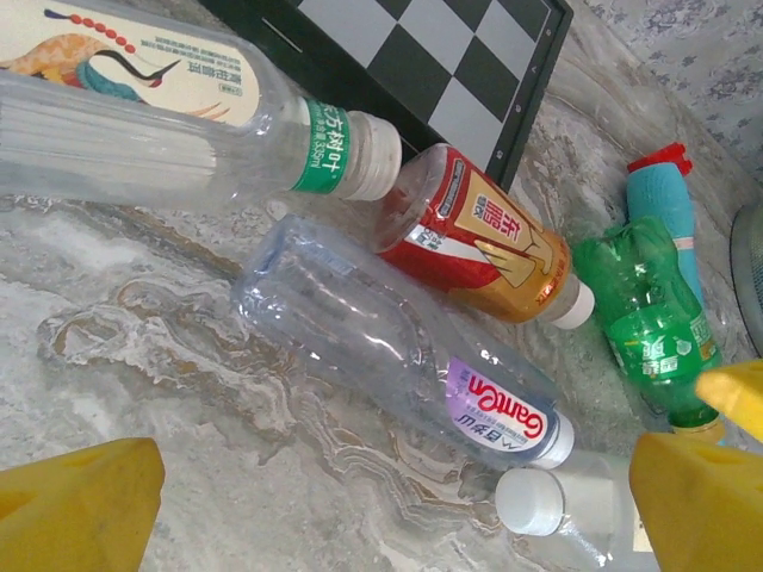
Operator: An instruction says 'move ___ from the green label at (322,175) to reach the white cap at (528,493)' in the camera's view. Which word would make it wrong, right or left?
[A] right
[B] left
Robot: B
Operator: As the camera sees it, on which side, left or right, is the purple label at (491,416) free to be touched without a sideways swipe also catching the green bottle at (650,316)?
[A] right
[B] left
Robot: B
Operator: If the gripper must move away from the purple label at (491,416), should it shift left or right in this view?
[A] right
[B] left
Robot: B
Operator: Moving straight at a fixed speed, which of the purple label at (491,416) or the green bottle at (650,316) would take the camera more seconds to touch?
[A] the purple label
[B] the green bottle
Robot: B
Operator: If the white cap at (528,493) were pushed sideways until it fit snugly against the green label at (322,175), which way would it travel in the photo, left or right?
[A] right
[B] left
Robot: B
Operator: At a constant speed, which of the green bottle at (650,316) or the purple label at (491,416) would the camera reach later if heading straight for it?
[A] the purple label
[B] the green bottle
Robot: B
